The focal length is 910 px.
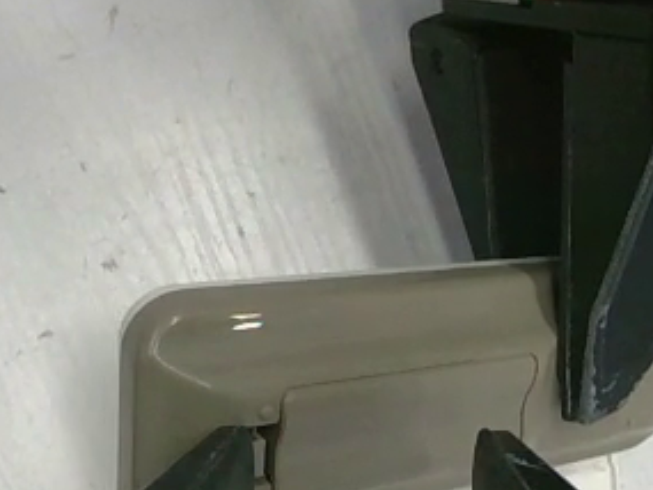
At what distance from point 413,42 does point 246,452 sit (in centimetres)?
9.7

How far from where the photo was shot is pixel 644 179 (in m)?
0.15

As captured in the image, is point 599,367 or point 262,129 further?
point 262,129

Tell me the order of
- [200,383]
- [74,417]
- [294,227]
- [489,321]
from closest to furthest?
[200,383], [489,321], [74,417], [294,227]

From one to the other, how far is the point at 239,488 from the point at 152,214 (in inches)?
4.02

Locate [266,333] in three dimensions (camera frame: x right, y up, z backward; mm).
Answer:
(-10, -15, -150)

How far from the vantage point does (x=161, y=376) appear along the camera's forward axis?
0.14m

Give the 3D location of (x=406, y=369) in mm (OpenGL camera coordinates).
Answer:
(14, -22, -159)

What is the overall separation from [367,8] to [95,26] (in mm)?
69

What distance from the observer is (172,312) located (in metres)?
0.14

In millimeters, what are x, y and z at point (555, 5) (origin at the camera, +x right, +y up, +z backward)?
(38, 40, -152)

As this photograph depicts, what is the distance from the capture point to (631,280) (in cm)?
16.7

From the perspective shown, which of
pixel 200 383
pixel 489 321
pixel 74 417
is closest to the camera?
pixel 200 383

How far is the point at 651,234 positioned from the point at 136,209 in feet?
0.39

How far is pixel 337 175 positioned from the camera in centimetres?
23.2

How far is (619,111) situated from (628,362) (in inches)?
2.23

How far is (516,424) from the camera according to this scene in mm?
177

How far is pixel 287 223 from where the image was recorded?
8.94 inches

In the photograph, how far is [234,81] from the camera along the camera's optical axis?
0.753ft

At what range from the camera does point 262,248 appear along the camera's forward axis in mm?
224

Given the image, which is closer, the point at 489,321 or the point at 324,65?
the point at 489,321

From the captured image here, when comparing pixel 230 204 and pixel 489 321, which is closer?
pixel 489 321
